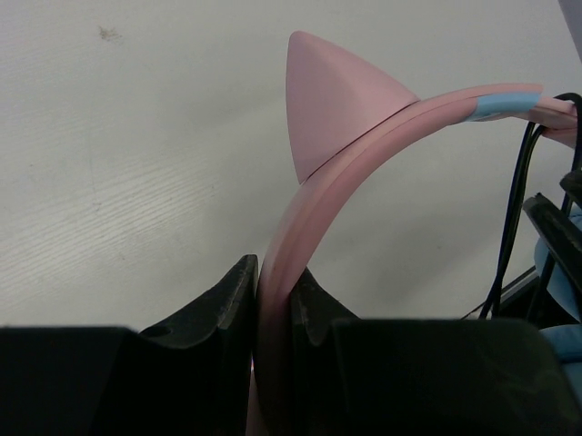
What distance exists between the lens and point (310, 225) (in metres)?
0.101

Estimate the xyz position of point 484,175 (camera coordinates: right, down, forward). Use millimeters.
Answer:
(260, -63, 465)

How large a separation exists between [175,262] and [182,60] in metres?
0.199

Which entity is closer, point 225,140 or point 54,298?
point 54,298

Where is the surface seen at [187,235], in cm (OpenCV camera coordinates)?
(-9.6, 1.2, 34.2)

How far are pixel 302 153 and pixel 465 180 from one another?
407 millimetres

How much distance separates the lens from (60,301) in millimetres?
305

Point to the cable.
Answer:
(516, 191)

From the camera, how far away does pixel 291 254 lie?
0.102 meters

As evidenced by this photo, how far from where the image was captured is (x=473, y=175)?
459mm

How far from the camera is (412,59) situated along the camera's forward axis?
0.438 meters

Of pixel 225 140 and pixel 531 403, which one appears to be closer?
pixel 531 403

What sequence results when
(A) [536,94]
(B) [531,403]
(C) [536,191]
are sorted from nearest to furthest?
(B) [531,403] → (A) [536,94] → (C) [536,191]

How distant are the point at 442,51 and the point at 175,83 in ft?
1.111

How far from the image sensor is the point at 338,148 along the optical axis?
0.347ft

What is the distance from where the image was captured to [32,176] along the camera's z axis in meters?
0.304

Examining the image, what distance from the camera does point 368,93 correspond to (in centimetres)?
10.7

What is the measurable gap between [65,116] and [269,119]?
0.623 ft
